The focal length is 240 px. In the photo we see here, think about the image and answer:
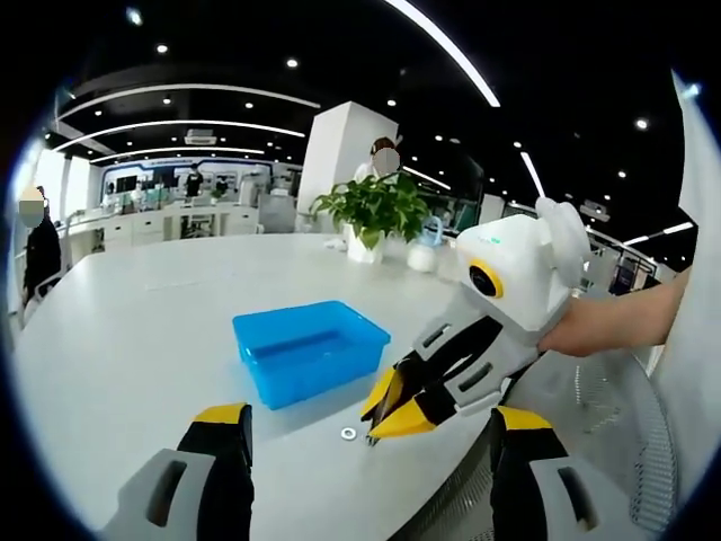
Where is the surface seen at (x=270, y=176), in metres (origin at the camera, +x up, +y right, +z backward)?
(2.393, -2.098, -4.109)

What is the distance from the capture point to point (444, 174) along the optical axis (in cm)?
407.8

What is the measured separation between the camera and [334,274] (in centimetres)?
65.2

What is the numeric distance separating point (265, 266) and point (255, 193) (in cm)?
273.0

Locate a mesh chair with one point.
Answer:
(597, 418)

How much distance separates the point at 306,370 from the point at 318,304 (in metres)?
0.14

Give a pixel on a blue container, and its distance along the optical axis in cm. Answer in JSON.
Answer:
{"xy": [310, 351], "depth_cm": 31.4}

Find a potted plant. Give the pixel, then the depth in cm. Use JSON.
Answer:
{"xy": [372, 215], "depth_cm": 71.6}

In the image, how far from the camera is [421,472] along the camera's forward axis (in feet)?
0.55

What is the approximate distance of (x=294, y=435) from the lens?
0.19 m

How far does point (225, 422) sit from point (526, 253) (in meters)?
0.16

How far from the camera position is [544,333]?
0.12 m

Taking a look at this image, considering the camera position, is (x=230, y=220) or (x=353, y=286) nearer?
(x=353, y=286)

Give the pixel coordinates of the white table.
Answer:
[136,339]

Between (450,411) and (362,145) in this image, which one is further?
(362,145)

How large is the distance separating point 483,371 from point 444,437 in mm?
126

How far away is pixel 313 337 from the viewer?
34.0cm

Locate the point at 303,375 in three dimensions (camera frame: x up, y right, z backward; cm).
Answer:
(-8.0, -6.8, -21.5)

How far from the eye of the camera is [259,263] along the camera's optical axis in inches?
25.04

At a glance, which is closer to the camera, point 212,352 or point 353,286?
point 212,352

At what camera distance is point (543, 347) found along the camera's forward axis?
0.430 feet
